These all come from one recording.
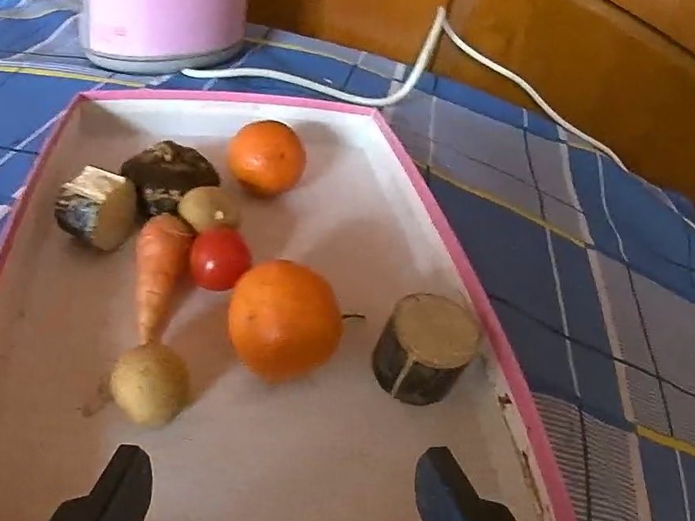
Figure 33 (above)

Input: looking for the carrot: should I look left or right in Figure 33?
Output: Left
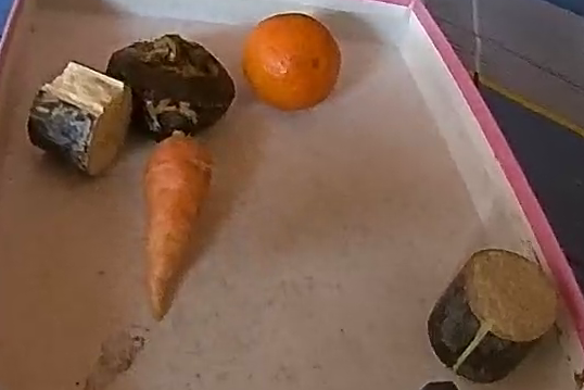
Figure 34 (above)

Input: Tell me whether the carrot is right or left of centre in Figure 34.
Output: Left
